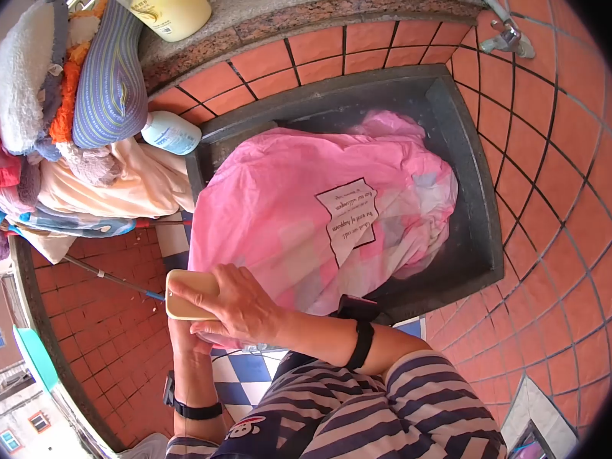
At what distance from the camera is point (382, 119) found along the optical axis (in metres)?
0.54

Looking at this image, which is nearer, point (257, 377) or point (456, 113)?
point (456, 113)

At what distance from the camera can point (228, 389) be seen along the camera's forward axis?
1315 millimetres

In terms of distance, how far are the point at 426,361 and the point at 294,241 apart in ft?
0.96

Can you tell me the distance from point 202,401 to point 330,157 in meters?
0.55

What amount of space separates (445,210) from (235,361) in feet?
4.66

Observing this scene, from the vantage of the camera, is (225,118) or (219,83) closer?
(219,83)

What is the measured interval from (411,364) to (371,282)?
10.34 inches

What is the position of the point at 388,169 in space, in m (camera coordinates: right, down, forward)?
(0.204, -0.146, 0.539)

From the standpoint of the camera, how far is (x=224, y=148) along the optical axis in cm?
53.1

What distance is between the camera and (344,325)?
0.31 m

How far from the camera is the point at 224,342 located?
31.2 cm

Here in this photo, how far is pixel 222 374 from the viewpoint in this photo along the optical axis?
50.39 inches

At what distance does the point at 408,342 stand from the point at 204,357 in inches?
12.40

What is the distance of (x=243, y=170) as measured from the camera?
0.44 metres

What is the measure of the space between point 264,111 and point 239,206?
0.766 ft

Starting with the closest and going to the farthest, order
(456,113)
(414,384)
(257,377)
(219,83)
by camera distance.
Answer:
(414,384)
(219,83)
(456,113)
(257,377)

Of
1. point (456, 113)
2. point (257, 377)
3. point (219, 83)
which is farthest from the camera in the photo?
point (257, 377)

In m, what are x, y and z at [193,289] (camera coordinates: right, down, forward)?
(-0.144, 0.078, 0.273)

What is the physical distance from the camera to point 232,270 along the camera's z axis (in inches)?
12.41

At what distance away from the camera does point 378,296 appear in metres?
0.55

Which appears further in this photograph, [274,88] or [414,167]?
[414,167]

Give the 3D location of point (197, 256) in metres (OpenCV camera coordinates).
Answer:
(-0.178, 0.045, 0.357)
